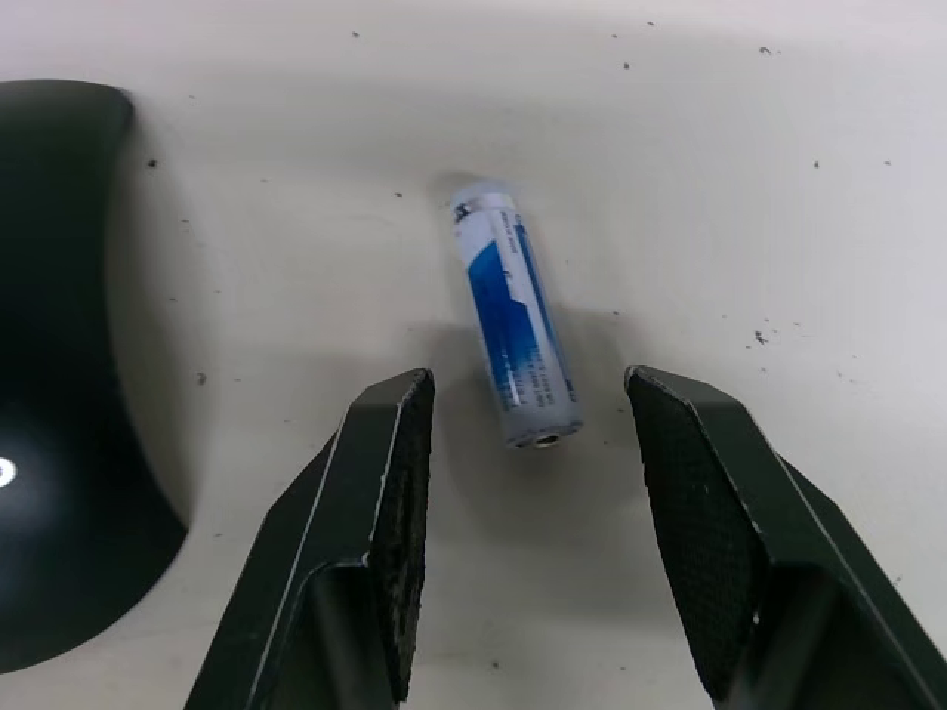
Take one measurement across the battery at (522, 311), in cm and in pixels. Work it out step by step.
Real span ≈ 1.2 cm
Opposite edges: (480, 322), (546, 306)
Span in pixels = √((546 − 480)² + (322 − 306)²) = 68 px
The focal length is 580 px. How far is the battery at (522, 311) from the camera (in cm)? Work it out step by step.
Depth = focal length × real span / span in pixels = 580 × 1.2 / 68 = 10.2 cm
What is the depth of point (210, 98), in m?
0.124
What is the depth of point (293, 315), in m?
0.109
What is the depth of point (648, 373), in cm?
9.1
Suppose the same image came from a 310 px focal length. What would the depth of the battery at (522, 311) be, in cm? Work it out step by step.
Depth = focal length × real span / span in pixels = 310 × 1.2 / 68 = 5.5 cm
